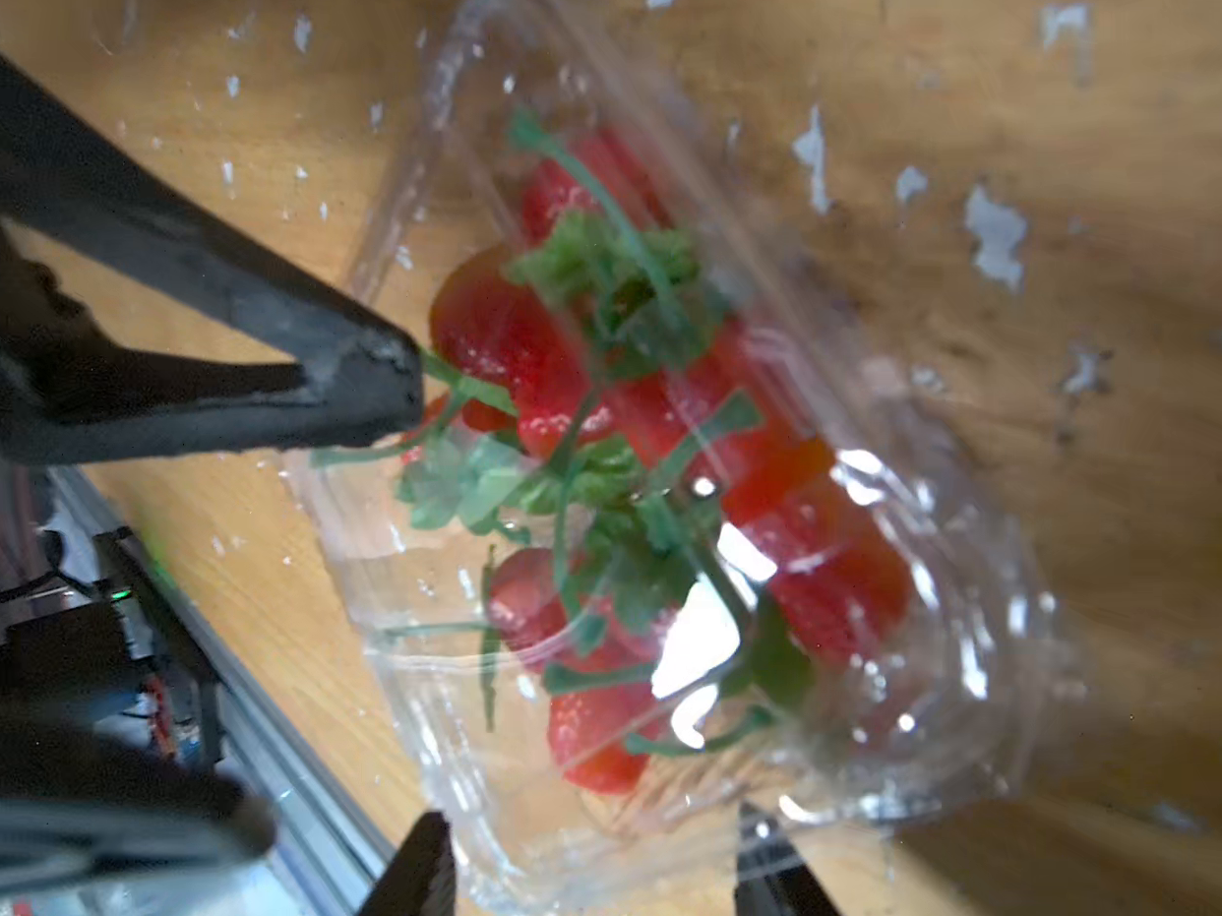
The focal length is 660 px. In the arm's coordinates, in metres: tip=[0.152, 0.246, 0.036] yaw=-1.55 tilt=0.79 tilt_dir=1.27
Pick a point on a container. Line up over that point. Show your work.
Container: at (704, 610)
Going straight down, the gripper lands at: (700, 741)
Offset right in the picture ≈ 0.010 m
Offset up in the picture ≈ 0.032 m
Picture right, in the arm's axes = (cos(yaw), sin(yaw)) = (cos(-1.55), sin(-1.55)) = (0.021, -1.000)
Picture up, in the arm's axes = (-sin(yaw), cos(yaw)) = (1.000, 0.021)
Move = offset right * picture right + offset up * picture up = 0.010 * (0.021, -1.000) + 0.032 * (1.000, 0.021) = (0.032, -0.009) m
New position = tip + move = (0.152, 0.246) + (0.032, -0.009) = (0.184, 0.237) m
Length of the move = sqrt(0.032^2 + (-0.009)^2) = 0.033 m
Lined up already (within 0.02 m)? 0.033 >= 0.02, so no
